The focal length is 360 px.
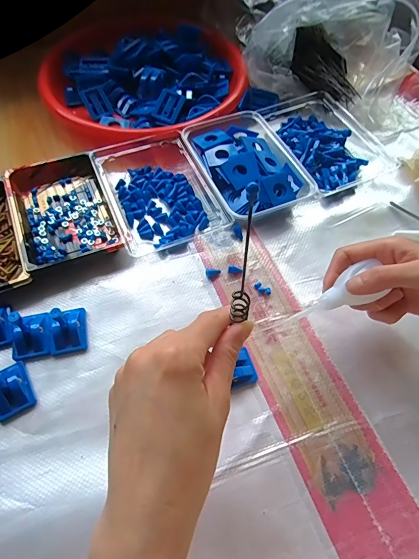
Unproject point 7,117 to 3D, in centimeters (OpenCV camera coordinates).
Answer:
(-29.9, -24.0, 53.4)

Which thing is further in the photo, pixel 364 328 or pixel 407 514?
pixel 364 328

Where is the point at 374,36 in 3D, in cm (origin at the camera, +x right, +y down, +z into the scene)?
(24.6, -36.2, 53.8)

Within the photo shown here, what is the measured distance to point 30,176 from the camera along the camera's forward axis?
0.45 metres

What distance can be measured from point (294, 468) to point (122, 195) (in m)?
0.35

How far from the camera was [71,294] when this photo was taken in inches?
15.04

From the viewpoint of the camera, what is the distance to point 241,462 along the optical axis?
29.6 centimetres

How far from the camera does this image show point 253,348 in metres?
0.35

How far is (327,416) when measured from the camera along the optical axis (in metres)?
0.32

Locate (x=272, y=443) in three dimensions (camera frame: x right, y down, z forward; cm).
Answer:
(5.3, 13.9, 30.6)

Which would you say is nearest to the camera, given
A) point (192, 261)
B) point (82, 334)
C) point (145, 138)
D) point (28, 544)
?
point (28, 544)

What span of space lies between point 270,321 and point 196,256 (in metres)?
0.11

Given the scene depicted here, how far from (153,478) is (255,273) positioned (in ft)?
0.83

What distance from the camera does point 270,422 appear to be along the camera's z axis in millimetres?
315

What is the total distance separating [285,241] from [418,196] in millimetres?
193

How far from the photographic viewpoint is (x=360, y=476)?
0.961 feet

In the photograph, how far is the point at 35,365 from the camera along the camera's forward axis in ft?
1.12

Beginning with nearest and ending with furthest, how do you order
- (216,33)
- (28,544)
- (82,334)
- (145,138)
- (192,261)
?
(28,544), (82,334), (192,261), (145,138), (216,33)

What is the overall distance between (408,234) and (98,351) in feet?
1.20

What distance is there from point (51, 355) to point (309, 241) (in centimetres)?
30.2

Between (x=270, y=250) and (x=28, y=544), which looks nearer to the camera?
(x=28, y=544)

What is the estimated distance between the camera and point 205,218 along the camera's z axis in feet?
1.40

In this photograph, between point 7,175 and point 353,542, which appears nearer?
point 353,542
